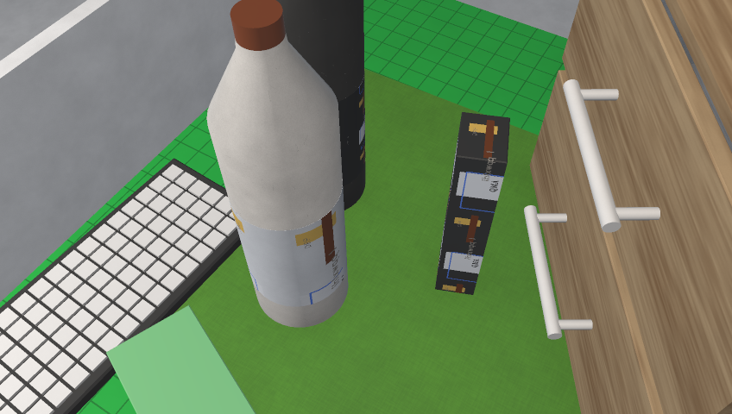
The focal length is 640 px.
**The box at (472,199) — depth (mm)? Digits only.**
496

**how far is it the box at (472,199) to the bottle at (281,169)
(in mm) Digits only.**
161

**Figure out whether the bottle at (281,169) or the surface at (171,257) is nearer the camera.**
bottle at (281,169)

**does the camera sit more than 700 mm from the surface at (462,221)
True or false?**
False.

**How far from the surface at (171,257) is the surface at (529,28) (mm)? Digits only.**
545

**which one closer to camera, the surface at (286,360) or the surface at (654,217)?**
surface at (654,217)

